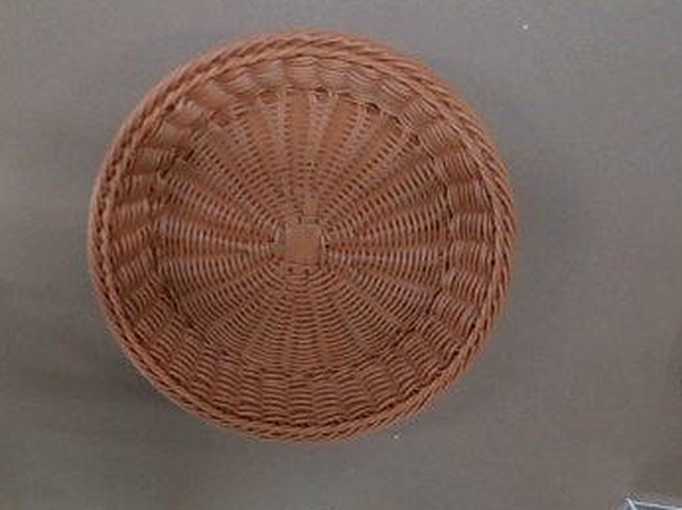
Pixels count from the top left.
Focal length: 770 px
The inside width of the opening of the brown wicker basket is 10.9 inches.
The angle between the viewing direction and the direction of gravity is 18 degrees.
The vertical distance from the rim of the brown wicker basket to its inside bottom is 1.9 inches.
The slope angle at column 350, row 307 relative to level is 3 degrees.
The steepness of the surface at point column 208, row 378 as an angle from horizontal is 59 degrees.
